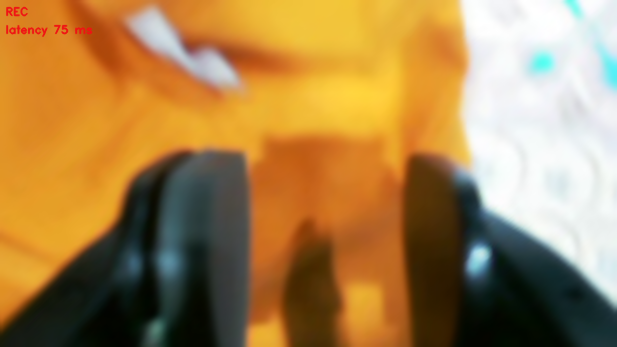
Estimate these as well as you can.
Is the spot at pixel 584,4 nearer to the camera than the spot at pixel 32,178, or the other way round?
The spot at pixel 32,178.

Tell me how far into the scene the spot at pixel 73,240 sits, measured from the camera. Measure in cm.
19.9 cm.

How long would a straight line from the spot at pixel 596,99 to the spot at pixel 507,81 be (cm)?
3.7 cm.

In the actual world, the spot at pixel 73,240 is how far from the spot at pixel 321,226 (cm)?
8.0 cm.

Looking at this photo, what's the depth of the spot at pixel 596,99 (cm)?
24.6 cm.

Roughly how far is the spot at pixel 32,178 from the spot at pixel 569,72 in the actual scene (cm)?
19.3 cm.

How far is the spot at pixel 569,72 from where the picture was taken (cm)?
24.4 cm.

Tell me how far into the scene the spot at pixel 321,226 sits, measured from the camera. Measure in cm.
21.8 cm.

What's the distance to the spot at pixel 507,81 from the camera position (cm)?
23.9 cm.

